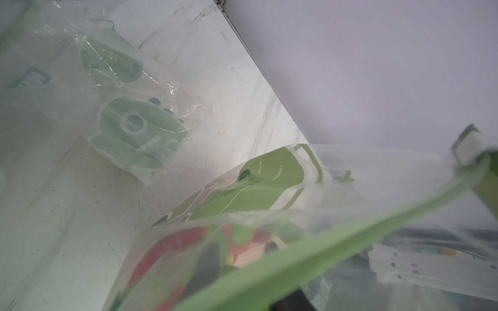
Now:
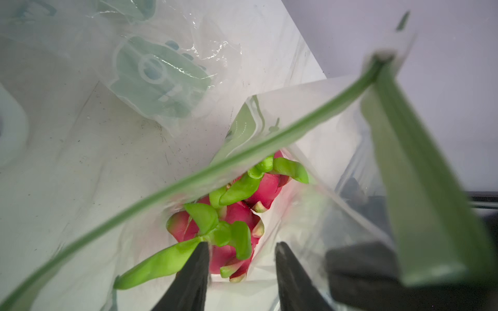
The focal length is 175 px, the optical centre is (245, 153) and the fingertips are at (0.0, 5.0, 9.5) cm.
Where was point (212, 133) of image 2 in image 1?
[186, 178]
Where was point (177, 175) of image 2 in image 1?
[148, 221]
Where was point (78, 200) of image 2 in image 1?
[42, 250]
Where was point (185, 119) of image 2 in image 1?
[160, 167]
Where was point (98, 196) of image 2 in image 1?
[63, 246]
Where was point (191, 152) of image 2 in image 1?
[165, 198]
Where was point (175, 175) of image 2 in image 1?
[147, 221]
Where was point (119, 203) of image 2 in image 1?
[85, 252]
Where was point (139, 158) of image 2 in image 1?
[111, 205]
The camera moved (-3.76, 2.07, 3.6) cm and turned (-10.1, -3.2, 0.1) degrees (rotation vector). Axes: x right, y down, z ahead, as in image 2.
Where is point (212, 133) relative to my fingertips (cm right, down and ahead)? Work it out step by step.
Same point in image 1: (186, 178)
Lens distortion: small, but non-square pixels can throw off triangulation
Estimated depth ≈ 33.3 cm
Right of the camera ≈ -6.3 cm
Down from the camera ≈ -3.5 cm
From the fingertips = (right, down, depth) - fingertips = (-6.3, -3.5, 33.3) - (0.0, 5.0, 9.5) = (-6.3, -8.5, 23.8) cm
Would closing now pinch that exact spot? no
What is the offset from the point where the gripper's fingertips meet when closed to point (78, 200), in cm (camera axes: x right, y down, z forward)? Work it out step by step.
Same point in image 1: (42, 250)
Lens distortion: small
Corrected for the turn = (42, 250) rotated by (10.1, 3.2, -0.1) degrees = (77, 209)
Disparity in y = 209 - 200 = 9 px, too small to triangulate
Estimated depth ≈ 23.2 cm
Right of the camera ≈ -22.0 cm
Down from the camera ≈ 5.8 cm
From the fingertips = (right, down, depth) - fingertips = (-22.0, 5.8, 23.2) - (0.0, 5.0, 9.5) = (-22.0, 0.8, 13.7) cm
Would closing now pinch that exact spot? no
